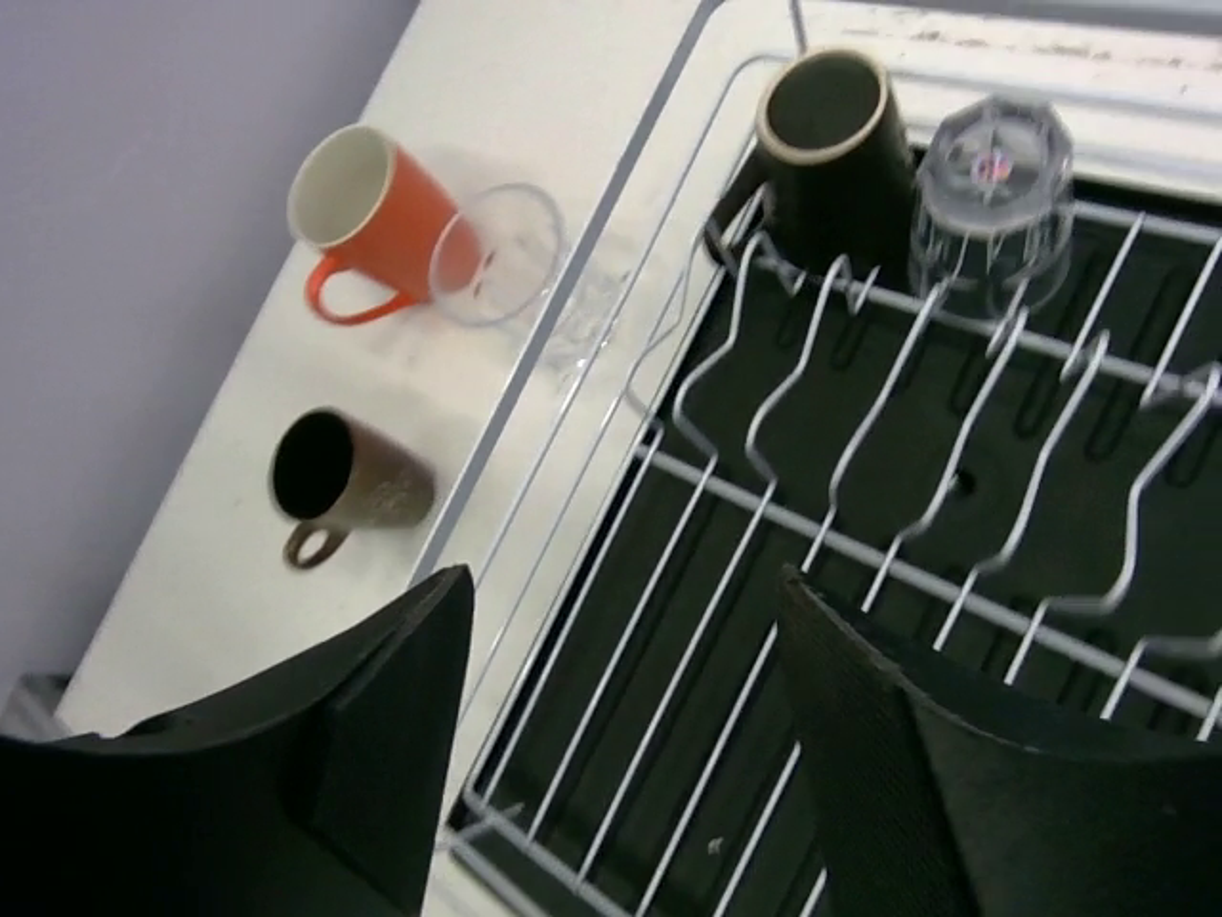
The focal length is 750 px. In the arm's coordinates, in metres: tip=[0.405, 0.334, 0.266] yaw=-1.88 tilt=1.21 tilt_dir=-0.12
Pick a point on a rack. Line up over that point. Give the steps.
Rack: pixel (1190, 392)
Where the gripper would land: (822, 632)
Offset right in the image ≈ 0.147 m
Offset up in the image ≈ 0.086 m
Image right, in the arm's axes = (cos(yaw), sin(yaw)) = (cos(-1.88), sin(-1.88)) = (-0.304, -0.953)
Image up, in the arm's axes = (-sin(yaw), cos(yaw)) = (0.953, -0.304)
Move = offset right × image right + offset up × image up = 0.147 × (-0.304, -0.953) + 0.086 × (0.953, -0.304) = (0.037, -0.166) m
Target = tip + move = (0.405, 0.334) + (0.037, -0.166) = (0.442, 0.168) m
Length of the move = √(0.037² + (-0.166)²) = 0.170 m
Lined up to begin with (within 0.02 m)? 0.170 ≥ 0.02, so no
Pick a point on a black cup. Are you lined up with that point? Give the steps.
Black cup: pixel (829, 157)
Where the gripper would land: (822, 632)
Offset right in the image ≈ 0.032 m
Offset up in the image ≈ 0.165 m
Image right, in the arm's axes = (cos(yaw), sin(yaw)) = (cos(-1.88), sin(-1.88)) = (-0.304, -0.953)
Image up, in the arm's axes = (-sin(yaw), cos(yaw)) = (0.953, -0.304)
Move = offset right × image right + offset up × image up = 0.032 × (-0.304, -0.953) + 0.165 × (0.953, -0.304) = (0.148, -0.081) m
Target = tip + move = (0.405, 0.334) + (0.148, -0.081) = (0.553, 0.253) m
Length of the move = √(0.148² + (-0.081)²) = 0.169 m
Lined up (within 0.02 m)? 0.169 ≥ 0.02, so no
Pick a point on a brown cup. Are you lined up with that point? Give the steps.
Brown cup: pixel (337, 457)
Where the gripper would land: (822, 632)
Offset right in the image ≈ -0.281 m
Offset up in the image ≈ 0.111 m
Image right, in the arm's axes = (cos(yaw), sin(yaw)) = (cos(-1.88), sin(-1.88)) = (-0.304, -0.953)
Image up, in the arm's axes = (-sin(yaw), cos(yaw)) = (0.953, -0.304)
Move = offset right × image right + offset up × image up = -0.281 × (-0.304, -0.953) + 0.111 × (0.953, -0.304) = (0.191, 0.234) m
Target = tip + move = (0.405, 0.334) + (0.191, 0.234) = (0.596, 0.568) m
Length of the move = √(0.191² + 0.234²) = 0.302 m
Lined up (within 0.02 m)? 0.302 ≥ 0.02, so no
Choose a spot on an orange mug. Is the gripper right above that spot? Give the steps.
Orange mug: pixel (379, 182)
Where the gripper would land: (822, 632)
Offset right in the image ≈ -0.247 m
Offset up in the image ≈ 0.280 m
Image right, in the arm's axes = (cos(yaw), sin(yaw)) = (cos(-1.88), sin(-1.88)) = (-0.304, -0.953)
Image up, in the arm's axes = (-sin(yaw), cos(yaw)) = (0.953, -0.304)
Move = offset right × image right + offset up × image up = -0.247 × (-0.304, -0.953) + 0.280 × (0.953, -0.304) = (0.342, 0.150) m
Target = tip + move = (0.405, 0.334) + (0.342, 0.150) = (0.747, 0.484) m
Length of the move = √(0.342² + 0.150²) = 0.373 m
Lined up (within 0.02 m)? 0.373 ≥ 0.02, so no
